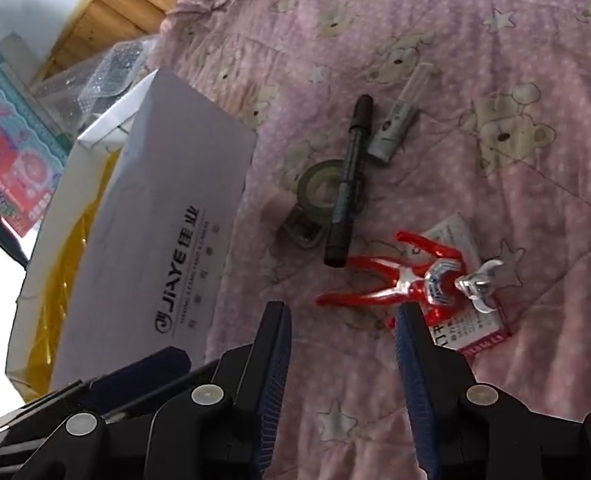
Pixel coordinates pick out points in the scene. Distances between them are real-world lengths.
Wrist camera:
The estimated distance from the spot at (557, 262) to the spot at (359, 312) is 0.117 metres.
The range from the camera to the spot at (557, 262) is 0.174 metres.
Between the spot at (161, 140) and the spot at (123, 433), the distance is 0.289 metres.
The estimated depth of the spot at (108, 90) from the camera is 0.802 metres.
The range from the camera to the spot at (161, 140) is 0.328 metres.
